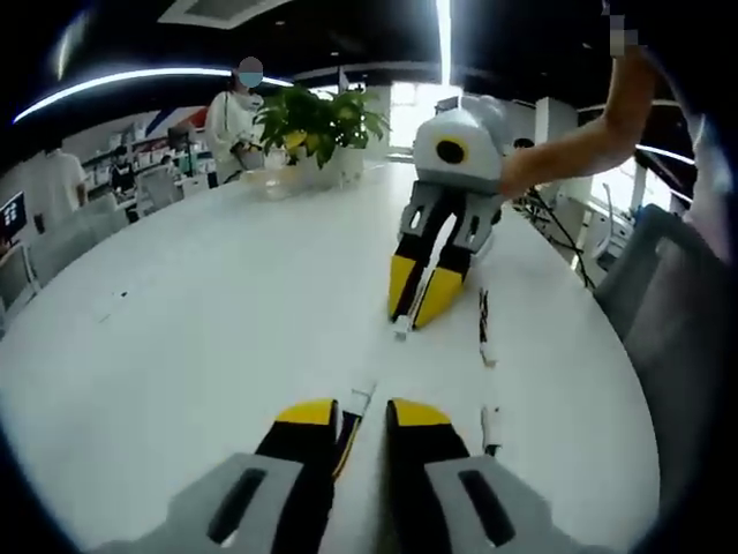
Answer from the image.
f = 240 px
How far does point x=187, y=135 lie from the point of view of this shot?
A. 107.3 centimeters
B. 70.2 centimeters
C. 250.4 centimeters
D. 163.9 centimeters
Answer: C
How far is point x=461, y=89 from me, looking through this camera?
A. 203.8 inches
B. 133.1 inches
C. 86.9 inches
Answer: B
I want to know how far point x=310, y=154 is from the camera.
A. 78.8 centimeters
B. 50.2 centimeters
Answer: B
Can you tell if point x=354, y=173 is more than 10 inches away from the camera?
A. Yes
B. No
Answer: A
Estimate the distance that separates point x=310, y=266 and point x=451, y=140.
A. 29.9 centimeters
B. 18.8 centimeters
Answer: B
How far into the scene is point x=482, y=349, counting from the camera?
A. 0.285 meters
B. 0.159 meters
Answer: B
